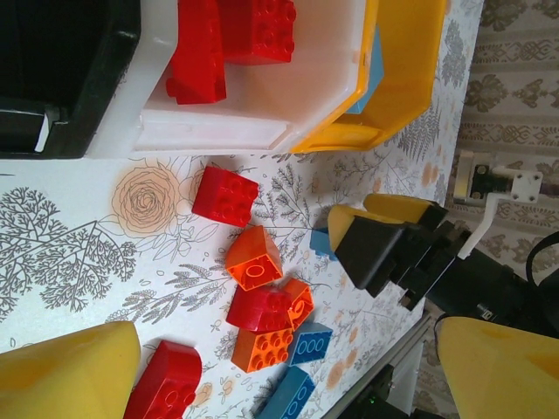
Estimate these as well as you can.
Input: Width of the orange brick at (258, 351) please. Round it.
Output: ~1 in
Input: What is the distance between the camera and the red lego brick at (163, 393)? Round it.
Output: ~8 in
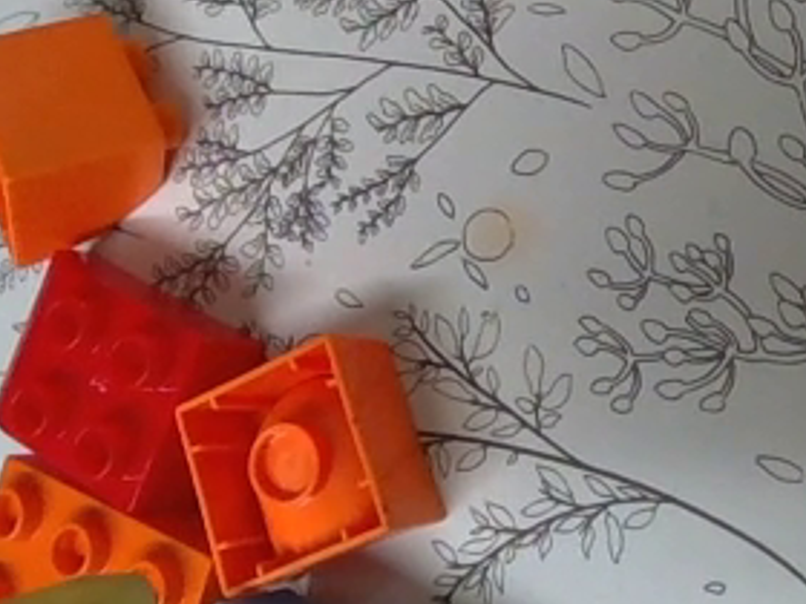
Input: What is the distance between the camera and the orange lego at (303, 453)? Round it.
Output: ~7 in
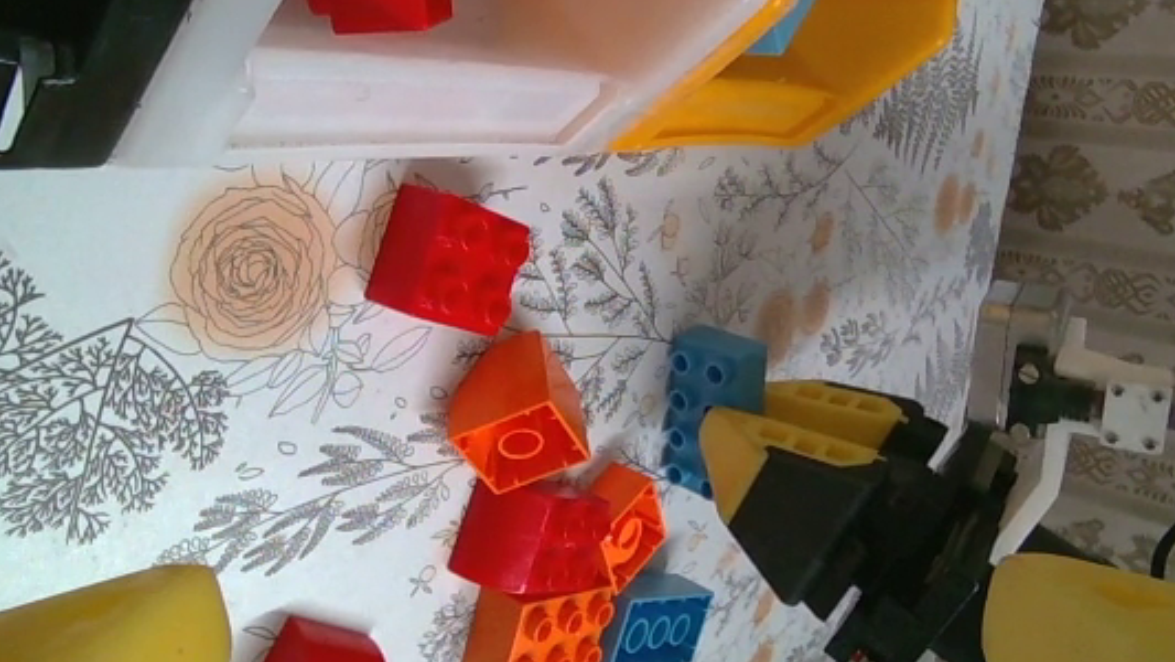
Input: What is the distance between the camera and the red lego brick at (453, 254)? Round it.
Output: ~8 in
